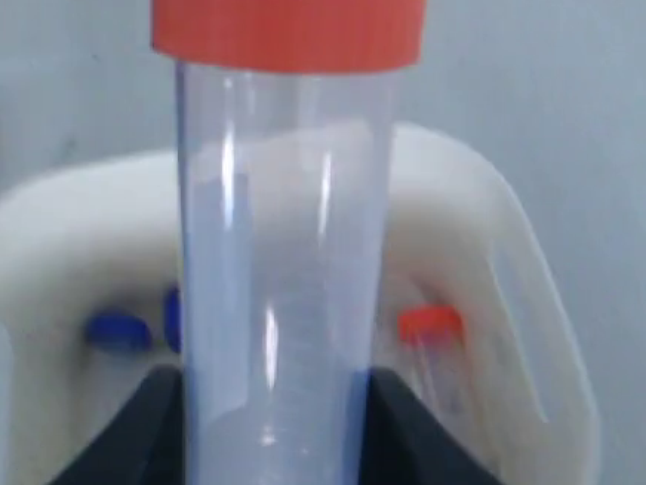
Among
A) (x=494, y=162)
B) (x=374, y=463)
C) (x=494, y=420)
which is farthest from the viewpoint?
(x=494, y=162)

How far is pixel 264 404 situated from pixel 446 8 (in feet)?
1.69

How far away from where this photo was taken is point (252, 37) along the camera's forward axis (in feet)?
0.26

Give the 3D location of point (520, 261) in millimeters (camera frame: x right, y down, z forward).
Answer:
(86, 8, 328)

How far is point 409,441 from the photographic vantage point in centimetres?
8.9

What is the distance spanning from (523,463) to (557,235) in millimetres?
174

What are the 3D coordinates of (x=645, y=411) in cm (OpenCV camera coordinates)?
(17.7, 9.3, 42.1)

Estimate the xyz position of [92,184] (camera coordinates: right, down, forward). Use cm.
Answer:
(-10.9, -2.7, 33.8)

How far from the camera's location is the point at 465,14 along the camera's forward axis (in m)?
0.56

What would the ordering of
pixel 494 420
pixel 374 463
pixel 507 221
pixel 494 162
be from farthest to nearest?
pixel 494 162
pixel 494 420
pixel 507 221
pixel 374 463

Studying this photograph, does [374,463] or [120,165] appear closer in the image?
[374,463]

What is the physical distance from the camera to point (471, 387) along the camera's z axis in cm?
41.0

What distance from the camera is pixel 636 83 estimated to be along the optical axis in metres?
0.53

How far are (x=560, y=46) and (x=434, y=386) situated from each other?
28.0cm

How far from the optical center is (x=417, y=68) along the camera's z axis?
537 mm

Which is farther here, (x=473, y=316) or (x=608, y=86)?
(x=608, y=86)

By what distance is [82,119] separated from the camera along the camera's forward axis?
0.52 meters

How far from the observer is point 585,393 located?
28.6cm

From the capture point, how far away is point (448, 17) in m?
0.56

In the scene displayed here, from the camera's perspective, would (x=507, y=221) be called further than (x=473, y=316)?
No

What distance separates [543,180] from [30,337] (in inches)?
13.06

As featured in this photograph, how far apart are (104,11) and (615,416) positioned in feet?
1.50

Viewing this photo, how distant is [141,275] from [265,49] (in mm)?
342
